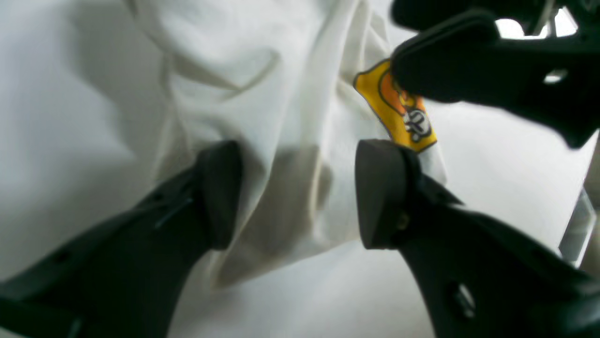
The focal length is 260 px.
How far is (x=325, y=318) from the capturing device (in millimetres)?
164

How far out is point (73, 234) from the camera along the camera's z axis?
13.7 cm

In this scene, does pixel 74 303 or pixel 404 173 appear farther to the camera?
pixel 404 173

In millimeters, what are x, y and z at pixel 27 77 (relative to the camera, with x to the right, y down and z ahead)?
(-170, -57, 152)

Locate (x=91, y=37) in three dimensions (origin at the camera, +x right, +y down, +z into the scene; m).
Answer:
(-0.146, -0.091, 0.171)

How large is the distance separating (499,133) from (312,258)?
9.68 inches

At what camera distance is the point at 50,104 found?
0.152m

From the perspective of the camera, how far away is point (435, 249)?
2.90 inches

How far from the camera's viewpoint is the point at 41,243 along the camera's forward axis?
13.2 centimetres

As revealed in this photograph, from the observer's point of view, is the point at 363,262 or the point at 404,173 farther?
the point at 363,262

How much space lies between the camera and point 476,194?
237 mm

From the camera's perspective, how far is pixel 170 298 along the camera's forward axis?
7.4 centimetres

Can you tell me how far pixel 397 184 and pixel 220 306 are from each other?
5.09 inches

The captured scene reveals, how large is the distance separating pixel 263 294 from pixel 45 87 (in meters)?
0.185

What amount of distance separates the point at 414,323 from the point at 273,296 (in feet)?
0.358

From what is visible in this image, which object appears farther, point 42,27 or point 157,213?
point 42,27

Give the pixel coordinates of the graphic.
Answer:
(399, 111)

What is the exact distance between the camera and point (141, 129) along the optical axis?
0.164 metres
